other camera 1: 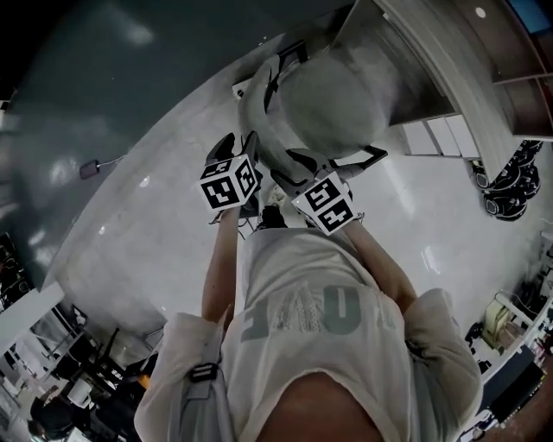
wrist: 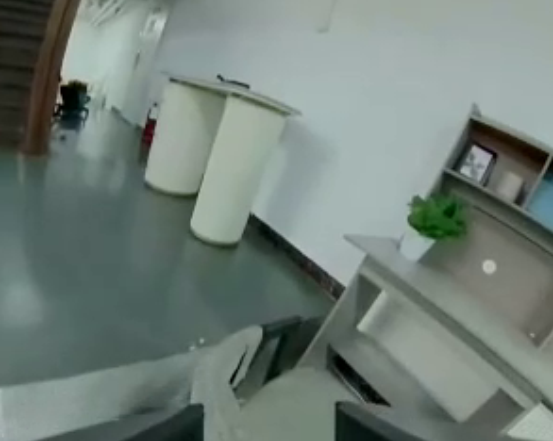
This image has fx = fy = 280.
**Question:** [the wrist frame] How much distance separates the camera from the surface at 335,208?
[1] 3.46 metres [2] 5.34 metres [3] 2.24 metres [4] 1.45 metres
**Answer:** [4] 1.45 metres

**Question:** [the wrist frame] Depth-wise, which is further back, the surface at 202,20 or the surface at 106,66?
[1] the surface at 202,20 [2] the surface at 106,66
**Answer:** [2] the surface at 106,66

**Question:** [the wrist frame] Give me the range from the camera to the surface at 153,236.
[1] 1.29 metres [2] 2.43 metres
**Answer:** [1] 1.29 metres

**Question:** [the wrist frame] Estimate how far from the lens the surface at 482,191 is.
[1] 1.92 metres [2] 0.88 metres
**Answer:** [2] 0.88 metres

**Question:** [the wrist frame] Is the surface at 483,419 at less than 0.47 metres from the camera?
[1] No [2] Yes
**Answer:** [1] No

